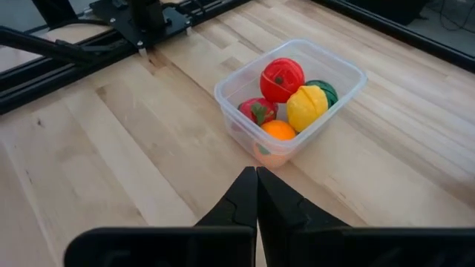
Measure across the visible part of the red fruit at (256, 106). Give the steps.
True span ≈ 4.4 cm
Endpoints: (247, 100), (273, 119)
Apparent span = √((273 − 247)² + (119 − 100)²) = 32 px
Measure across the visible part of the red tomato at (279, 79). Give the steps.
True span ≈ 5.9 cm
Endpoints: (264, 96), (296, 63)
Apparent span = √((296 − 264)² + (96 − 63)²) = 46 px
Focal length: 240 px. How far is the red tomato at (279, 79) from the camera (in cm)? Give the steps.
Distance = focal length × true span / apparent span = 240 × 5.9 / 46 = 30.8 cm
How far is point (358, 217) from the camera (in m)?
0.281
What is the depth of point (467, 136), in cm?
35.1
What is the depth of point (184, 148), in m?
0.335
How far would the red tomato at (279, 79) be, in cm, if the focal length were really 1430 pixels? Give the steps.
Distance = focal length × true span / apparent span = 1430 × 5.9 / 46 = 183.4 cm
